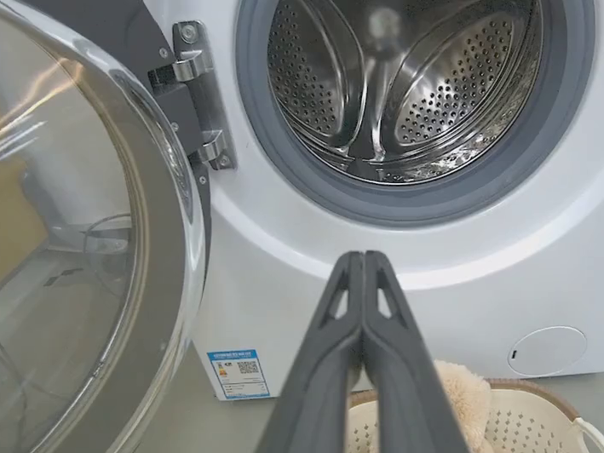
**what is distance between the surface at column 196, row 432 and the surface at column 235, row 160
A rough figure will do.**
18 in

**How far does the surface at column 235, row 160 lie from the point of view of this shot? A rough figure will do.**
18 in

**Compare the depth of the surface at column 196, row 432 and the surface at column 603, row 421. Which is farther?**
The surface at column 196, row 432

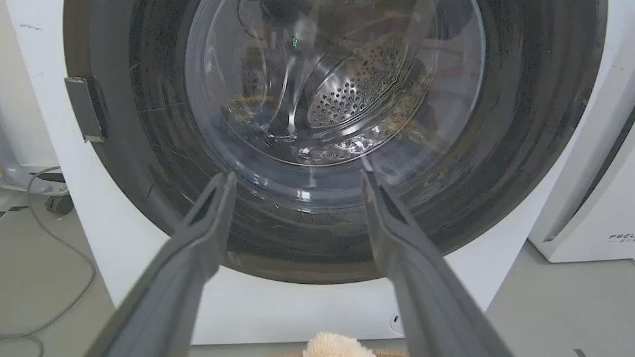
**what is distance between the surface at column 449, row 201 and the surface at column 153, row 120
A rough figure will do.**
13 in

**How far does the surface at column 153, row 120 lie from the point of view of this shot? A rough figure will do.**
12 in

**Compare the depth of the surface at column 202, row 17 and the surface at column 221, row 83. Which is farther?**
The surface at column 221, row 83

